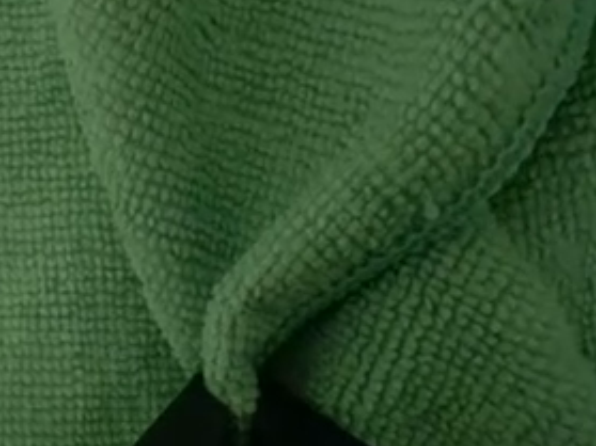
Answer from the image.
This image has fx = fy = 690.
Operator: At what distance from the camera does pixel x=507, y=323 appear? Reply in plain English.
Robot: The camera is 9.8 cm from pixel x=507, y=323.
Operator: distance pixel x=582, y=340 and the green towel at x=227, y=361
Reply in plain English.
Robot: 5.0 cm
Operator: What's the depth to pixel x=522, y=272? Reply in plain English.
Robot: Roughly 10.0 cm from the viewpoint.
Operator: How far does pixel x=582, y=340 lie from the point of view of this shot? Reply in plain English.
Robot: Pixel x=582, y=340 sits about 10.3 cm away.
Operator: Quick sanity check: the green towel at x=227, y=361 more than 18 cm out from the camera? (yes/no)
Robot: no
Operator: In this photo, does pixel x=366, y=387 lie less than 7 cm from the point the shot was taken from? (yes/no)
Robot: no
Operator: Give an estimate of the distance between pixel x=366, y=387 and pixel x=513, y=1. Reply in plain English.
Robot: Approximately 5.3 cm.
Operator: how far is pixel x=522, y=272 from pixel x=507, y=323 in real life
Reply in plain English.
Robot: The distance is about 0.8 cm.
